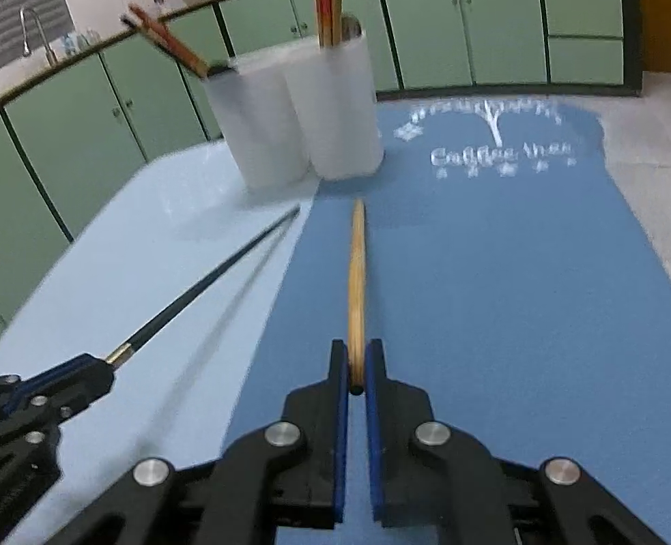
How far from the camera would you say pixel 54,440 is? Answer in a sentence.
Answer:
The camera is 12.3 centimetres from pixel 54,440.
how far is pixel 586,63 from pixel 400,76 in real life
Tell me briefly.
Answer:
Around 91.4 centimetres.
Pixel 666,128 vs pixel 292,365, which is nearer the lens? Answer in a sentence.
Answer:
Pixel 292,365 is closest.
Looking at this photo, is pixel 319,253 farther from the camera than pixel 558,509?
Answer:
yes
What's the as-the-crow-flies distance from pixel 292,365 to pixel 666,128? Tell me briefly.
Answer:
176.5 centimetres
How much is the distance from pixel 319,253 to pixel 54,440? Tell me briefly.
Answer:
About 21.5 centimetres, straight-line.
